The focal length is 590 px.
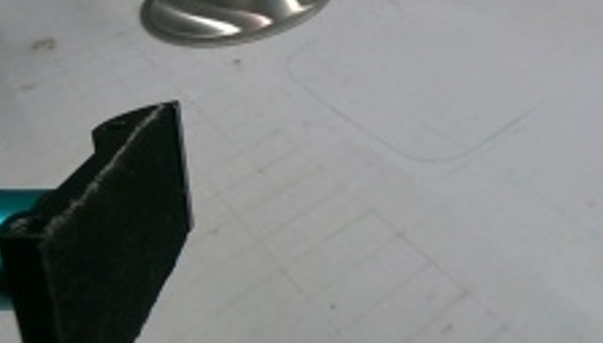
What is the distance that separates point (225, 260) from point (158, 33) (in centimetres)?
21.4

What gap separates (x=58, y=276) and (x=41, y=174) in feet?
0.90

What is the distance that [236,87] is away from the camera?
1.133ft

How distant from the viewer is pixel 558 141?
0.26 meters

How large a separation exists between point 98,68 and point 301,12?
138 millimetres

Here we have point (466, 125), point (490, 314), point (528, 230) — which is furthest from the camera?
point (466, 125)

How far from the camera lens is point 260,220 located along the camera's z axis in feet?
0.86

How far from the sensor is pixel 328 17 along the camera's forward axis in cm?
39.1

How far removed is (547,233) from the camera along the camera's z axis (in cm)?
22.6

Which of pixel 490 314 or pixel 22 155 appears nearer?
pixel 490 314

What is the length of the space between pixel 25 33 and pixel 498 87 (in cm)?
34.9

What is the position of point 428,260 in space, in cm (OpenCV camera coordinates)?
(4.9, 3.4, 22.7)

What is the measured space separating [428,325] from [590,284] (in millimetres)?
61

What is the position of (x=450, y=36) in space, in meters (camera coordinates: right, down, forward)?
(0.091, -0.082, 0.344)

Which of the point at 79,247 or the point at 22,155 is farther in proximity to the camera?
the point at 22,155

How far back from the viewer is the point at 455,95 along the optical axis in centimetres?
29.9

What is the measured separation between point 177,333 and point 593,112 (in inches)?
8.29

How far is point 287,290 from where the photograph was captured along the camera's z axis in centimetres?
23.2

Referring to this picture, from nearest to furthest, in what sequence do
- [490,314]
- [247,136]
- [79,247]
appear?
[79,247] → [490,314] → [247,136]

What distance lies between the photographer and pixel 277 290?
23.3 cm

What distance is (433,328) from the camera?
0.678ft

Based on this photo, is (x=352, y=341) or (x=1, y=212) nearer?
(x=1, y=212)

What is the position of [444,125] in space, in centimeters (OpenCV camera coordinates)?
(7.1, -2.3, 28.3)
